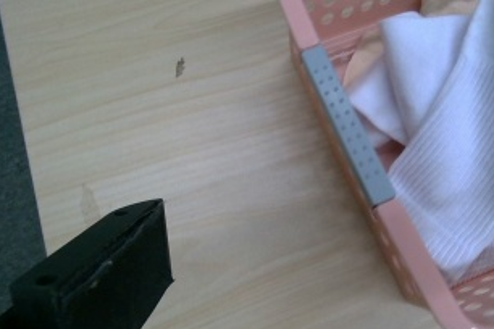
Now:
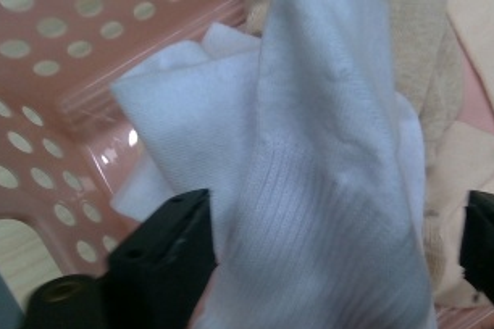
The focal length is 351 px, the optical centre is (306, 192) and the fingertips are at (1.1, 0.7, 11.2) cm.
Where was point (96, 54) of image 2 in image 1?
[351, 18]
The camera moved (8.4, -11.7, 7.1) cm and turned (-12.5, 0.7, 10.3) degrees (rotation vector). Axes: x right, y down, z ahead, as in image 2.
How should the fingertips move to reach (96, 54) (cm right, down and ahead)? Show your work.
In image 1: (351, 18)
Lens distortion: small
With the camera's turn undone = (351, 18) rotated by (12.5, -0.7, -10.3) degrees = (309, -96)
Disparity in x = 309 - 96 = 213 px
Pixels from centre = 309 - 306 = 3 px
Depth = (focal length × move right - pixels from centre × move ahead) / disparity = (351 × 8.4 - 3 × 7.1) / 213 = (2948.4 - 21.3) / 213 = 2927.1 / 213 = 13.7 cm
Right of the camera ≈ -8.3 cm
Down from the camera ≈ -5.5 cm
Offset = (right, down, depth) - fingertips = (-8.3, -5.5, 13.7) - (1.1, 0.7, 11.2) = (-9.4, -6.2, 2.5) cm
Between the fingers? no
